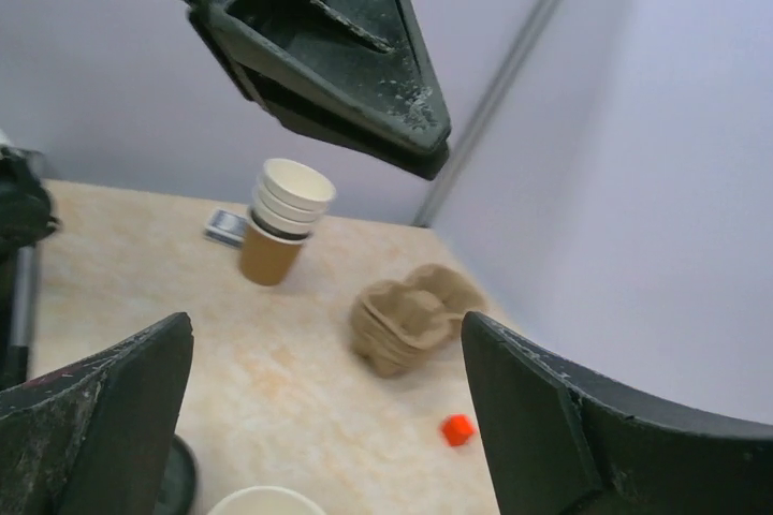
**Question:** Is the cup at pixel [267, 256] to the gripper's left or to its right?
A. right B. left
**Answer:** B. left

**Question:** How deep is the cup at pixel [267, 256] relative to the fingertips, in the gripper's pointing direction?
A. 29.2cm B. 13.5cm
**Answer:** A. 29.2cm

